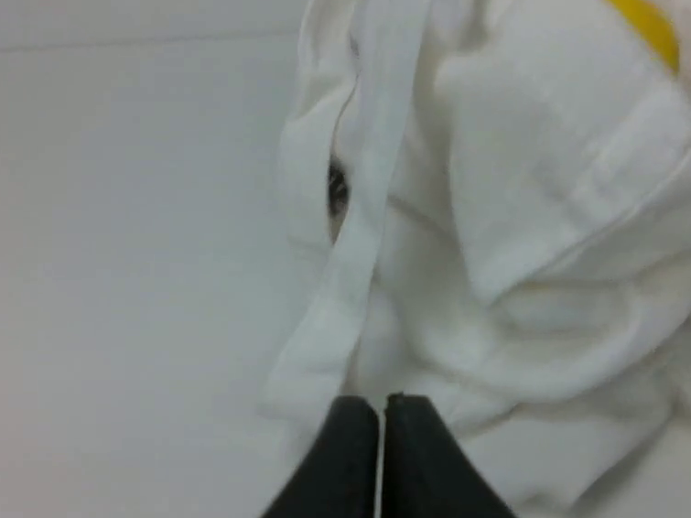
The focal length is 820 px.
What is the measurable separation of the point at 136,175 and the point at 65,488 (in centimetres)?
19.4

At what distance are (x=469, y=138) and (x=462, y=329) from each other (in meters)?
0.066

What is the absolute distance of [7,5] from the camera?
52.9 centimetres

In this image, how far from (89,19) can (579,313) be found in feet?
1.363

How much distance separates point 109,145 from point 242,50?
138 millimetres

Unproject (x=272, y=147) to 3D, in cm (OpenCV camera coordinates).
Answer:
(-4.0, -6.2, 45.7)

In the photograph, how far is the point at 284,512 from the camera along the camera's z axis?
0.277 feet

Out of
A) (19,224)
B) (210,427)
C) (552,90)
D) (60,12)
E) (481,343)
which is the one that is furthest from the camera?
(60,12)

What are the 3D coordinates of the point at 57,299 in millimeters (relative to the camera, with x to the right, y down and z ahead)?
(-122, 17, 355)

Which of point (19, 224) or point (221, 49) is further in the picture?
point (221, 49)

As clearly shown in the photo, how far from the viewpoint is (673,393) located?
0.320 metres

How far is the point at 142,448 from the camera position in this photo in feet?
0.970

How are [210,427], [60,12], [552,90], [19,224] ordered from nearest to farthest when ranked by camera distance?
[552,90] → [210,427] → [19,224] → [60,12]

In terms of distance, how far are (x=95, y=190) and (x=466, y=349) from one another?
24.0 centimetres

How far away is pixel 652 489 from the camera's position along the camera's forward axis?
11.53 inches

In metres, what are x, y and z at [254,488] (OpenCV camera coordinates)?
(-0.031, 0.078, 0.284)

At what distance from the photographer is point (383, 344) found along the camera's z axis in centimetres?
26.3

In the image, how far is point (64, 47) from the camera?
549 millimetres

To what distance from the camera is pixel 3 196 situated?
414mm

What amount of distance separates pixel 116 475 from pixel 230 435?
4.1 centimetres

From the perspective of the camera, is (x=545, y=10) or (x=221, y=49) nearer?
(x=545, y=10)

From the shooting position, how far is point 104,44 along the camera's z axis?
55.0 centimetres

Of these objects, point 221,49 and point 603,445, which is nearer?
point 603,445
